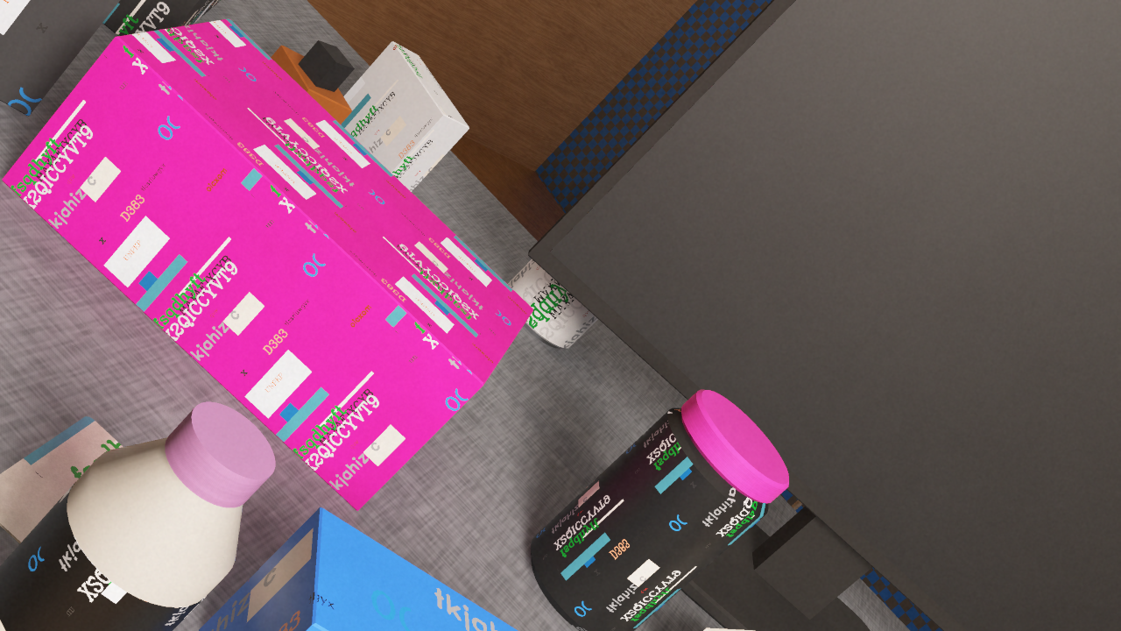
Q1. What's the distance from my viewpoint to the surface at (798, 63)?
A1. 84.5 cm

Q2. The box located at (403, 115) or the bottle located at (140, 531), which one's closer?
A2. the bottle

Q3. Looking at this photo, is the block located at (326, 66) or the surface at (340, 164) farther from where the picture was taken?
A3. the block located at (326, 66)

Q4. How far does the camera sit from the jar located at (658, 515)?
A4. 71.2 cm

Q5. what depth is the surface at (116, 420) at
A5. 58.2 cm

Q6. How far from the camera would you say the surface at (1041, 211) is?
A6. 86.3 cm

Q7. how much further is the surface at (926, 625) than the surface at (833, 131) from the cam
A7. 278.2 cm

